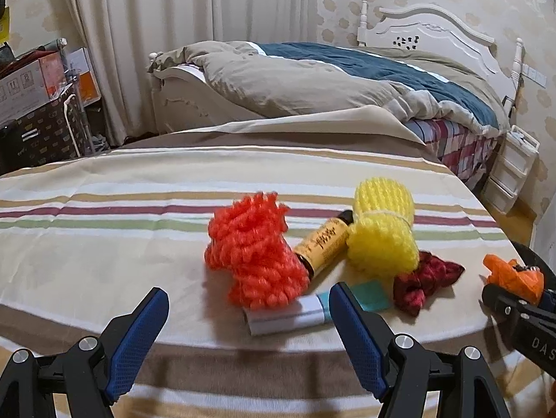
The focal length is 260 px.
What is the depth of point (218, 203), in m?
0.231
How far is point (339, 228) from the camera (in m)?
0.175
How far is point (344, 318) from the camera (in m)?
0.096
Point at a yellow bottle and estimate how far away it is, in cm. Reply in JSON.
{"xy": [323, 245], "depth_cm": 16.3}
